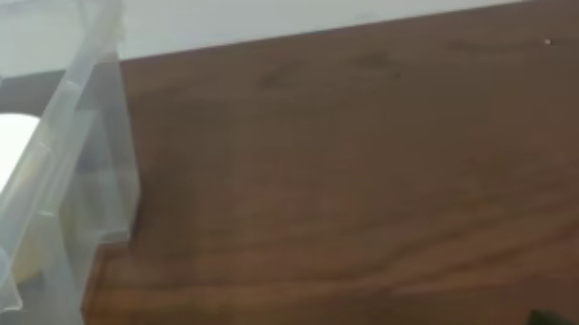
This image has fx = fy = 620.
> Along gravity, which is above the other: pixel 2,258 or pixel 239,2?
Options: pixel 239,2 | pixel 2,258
pixel 2,258
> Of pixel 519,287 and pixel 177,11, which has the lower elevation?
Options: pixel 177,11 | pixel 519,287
pixel 519,287
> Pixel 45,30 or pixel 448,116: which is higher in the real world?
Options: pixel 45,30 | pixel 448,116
pixel 45,30
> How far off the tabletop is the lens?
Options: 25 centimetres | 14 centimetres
25 centimetres
